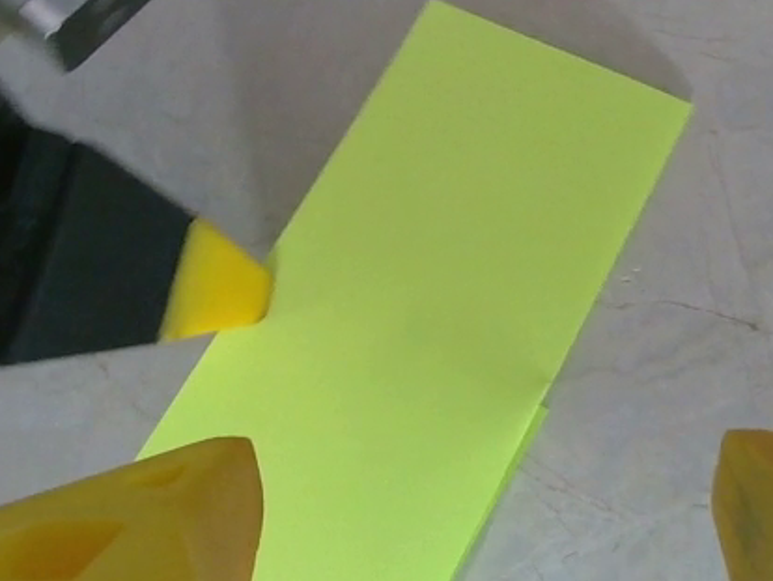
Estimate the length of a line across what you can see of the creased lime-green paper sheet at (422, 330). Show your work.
Physical span ≈ 9.7 cm
Edges: (277, 248), (540, 398)
Span in the image = √((540 − 277)² + (398 − 248)²) = 303 px
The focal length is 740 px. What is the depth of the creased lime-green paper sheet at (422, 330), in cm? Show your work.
Distance = focal length × physical span ÷ span in the image = 740 × 9.7 ÷ 303 = 23.7 cm
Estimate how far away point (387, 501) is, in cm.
21.3
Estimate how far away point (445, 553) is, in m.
0.207
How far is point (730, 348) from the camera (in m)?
0.199
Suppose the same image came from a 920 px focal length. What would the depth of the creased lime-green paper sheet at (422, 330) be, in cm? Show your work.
Distance = focal length × physical span ÷ span in the image = 920 × 9.7 ÷ 303 = 29.5 cm
